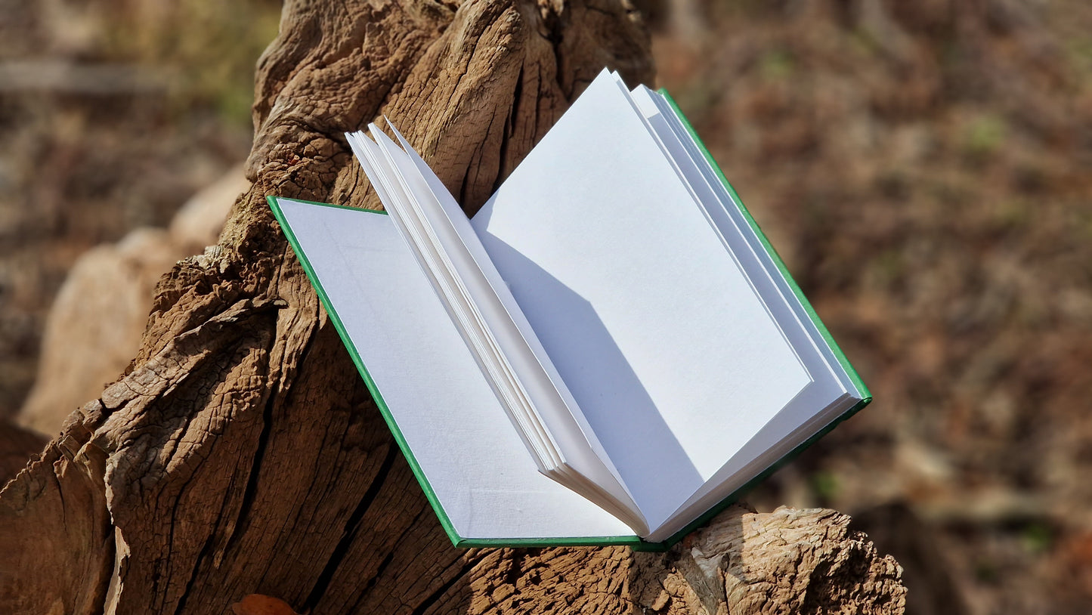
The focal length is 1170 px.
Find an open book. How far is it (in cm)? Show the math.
Position in the image: (574, 329)
Endpoints: (273, 206), (846, 416)
Apparent size = sqrt((846 - 273)^2 + (416 - 206)^2) = 610 px
Actual size: about 26.1 cm
Distance = focal length * actual size / apparent size = 1170 * 26.1 / 610 = 50.1 cm
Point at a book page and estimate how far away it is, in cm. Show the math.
Position in the image: (639, 299)
Endpoints: (554, 129), (718, 470)
Apparent size = sqrt((718 - 554)^2 + (470 - 129)^2) = 378 px
Actual size: about 16.5 cm
Distance = focal length * actual size / apparent size = 1170 * 16.5 / 378 = 51.1 cm
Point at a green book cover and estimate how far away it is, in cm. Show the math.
Position in the image: (573, 542)
Endpoints: (360, 372), (870, 398)
Apparent size = sqrt((870 - 360)^2 + (398 - 372)^2) = 511 px
Actual size: about 21.1 cm
Distance = focal length * actual size / apparent size = 1170 * 21.1 / 511 = 48.3 cm
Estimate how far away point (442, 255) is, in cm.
48.6
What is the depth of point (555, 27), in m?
0.689
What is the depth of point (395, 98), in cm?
64.2
